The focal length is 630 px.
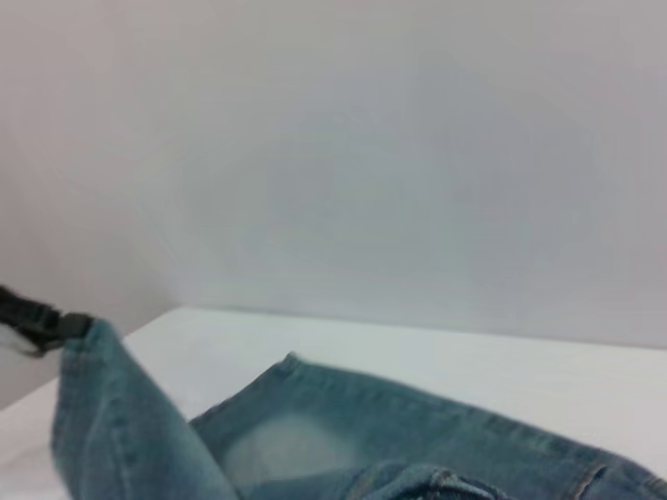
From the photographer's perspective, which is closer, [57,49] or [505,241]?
[505,241]

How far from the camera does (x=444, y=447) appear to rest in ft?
1.454

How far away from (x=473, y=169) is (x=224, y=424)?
1.062ft

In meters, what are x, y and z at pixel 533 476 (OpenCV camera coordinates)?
(0.117, 0.138, 0.388)

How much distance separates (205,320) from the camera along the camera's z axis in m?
0.904

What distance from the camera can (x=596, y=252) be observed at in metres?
0.466

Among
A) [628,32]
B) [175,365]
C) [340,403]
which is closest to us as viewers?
[628,32]

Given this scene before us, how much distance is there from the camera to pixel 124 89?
0.766m

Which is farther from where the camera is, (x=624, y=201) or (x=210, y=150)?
(x=210, y=150)

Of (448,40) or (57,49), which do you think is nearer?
(448,40)

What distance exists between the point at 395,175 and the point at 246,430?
0.263 metres

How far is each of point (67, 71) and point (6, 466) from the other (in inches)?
19.29

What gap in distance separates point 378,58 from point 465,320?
0.249 m

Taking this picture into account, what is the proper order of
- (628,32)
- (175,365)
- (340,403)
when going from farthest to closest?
(175,365)
(340,403)
(628,32)

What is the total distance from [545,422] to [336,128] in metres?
0.302

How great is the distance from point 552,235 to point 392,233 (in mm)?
158

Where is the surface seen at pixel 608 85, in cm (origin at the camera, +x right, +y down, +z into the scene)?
(16.8, -10.4, 40.0)

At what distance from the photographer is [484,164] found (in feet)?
1.603

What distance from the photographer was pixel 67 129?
0.916m

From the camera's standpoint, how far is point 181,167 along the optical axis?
2.538 feet

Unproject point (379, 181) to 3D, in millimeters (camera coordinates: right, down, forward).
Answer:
(35, -63, 570)

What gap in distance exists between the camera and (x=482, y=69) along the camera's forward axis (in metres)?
0.450

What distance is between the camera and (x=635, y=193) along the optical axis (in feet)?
1.392
